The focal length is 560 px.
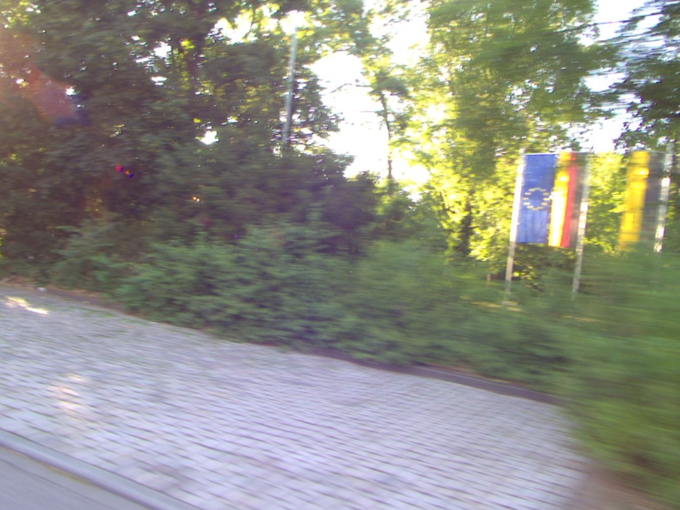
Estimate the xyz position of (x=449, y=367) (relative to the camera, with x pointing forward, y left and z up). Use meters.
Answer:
(7.97, -1.55, -1.55)

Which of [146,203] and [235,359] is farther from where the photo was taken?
[146,203]

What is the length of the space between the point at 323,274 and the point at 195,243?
3129mm

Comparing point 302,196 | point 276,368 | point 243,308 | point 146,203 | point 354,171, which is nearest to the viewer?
point 276,368

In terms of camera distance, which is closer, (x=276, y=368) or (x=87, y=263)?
(x=276, y=368)

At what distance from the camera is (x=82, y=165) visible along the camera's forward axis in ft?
41.9

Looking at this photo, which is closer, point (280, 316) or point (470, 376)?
point (470, 376)

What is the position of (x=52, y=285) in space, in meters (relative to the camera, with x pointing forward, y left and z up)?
(13.69, 7.25, -0.73)

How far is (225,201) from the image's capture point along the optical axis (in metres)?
11.1

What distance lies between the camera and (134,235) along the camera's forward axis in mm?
14143

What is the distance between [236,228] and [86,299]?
4.43 m

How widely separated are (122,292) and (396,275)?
18.9 ft

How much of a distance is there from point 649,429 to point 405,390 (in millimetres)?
3211

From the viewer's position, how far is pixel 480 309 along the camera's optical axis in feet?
31.2

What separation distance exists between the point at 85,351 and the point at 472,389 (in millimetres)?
5196

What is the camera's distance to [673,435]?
4.04 m

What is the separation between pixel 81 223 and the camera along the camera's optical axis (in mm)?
15310

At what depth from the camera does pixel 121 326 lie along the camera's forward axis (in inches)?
384

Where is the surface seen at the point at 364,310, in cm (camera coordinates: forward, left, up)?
(880, -38, -84)

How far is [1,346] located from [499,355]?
6.71 m

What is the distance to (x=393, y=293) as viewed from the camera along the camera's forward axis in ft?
28.4

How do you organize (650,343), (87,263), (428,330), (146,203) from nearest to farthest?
(650,343) < (428,330) < (87,263) < (146,203)

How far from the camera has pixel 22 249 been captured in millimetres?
15085
